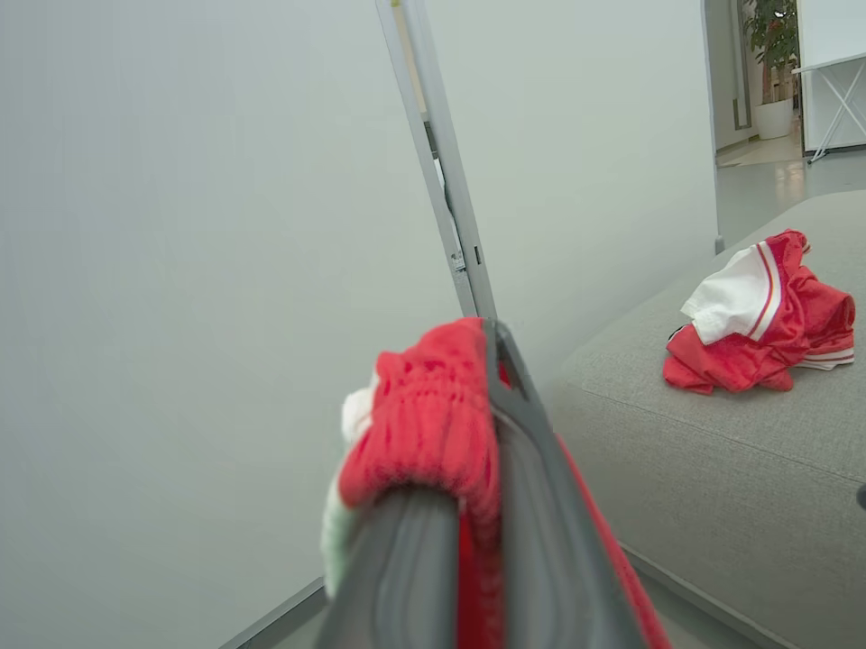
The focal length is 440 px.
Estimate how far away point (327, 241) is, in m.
0.689
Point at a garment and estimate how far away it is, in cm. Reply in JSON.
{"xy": [773, 318], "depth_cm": 45.5}
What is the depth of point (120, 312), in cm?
54.1
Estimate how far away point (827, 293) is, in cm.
44.8
